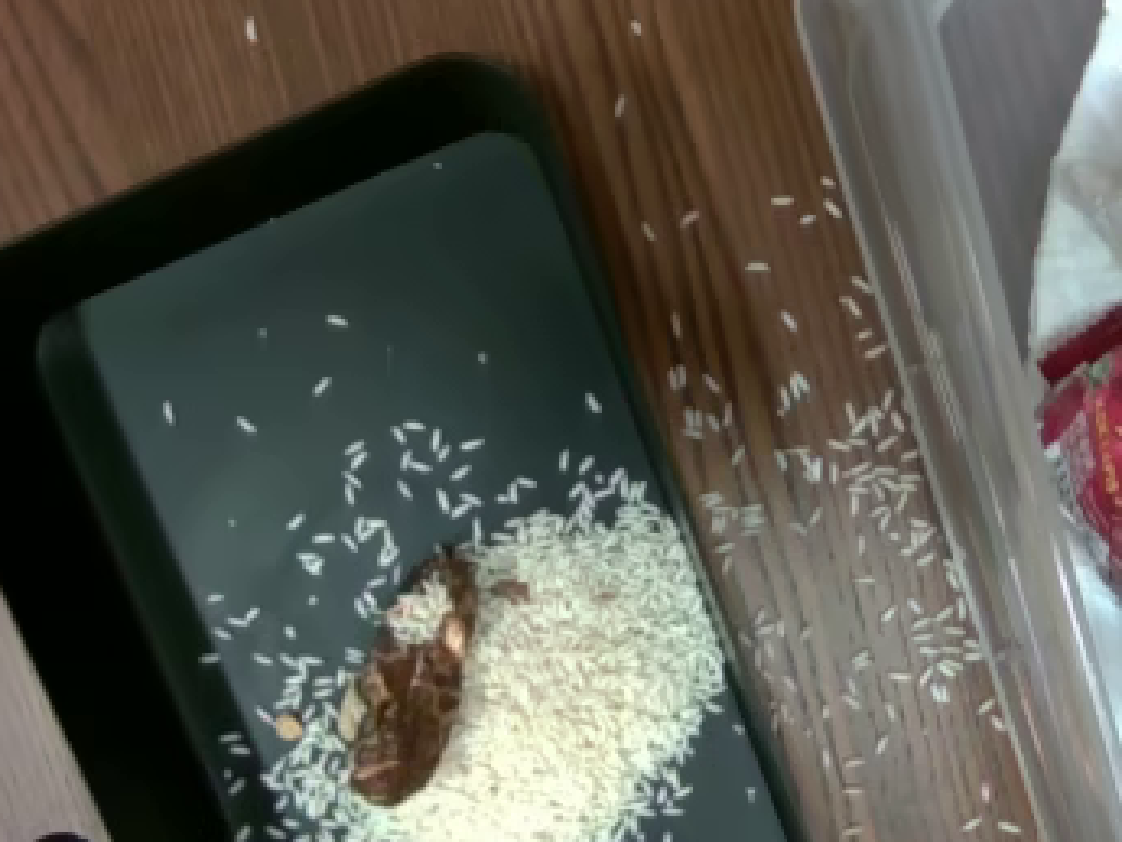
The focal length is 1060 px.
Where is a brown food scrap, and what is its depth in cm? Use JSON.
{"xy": [408, 684], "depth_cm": 29.4}
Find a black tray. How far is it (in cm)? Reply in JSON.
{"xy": [388, 216], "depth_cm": 29.6}
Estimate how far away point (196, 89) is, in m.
0.299
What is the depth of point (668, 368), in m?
0.298
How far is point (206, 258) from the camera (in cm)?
30.4
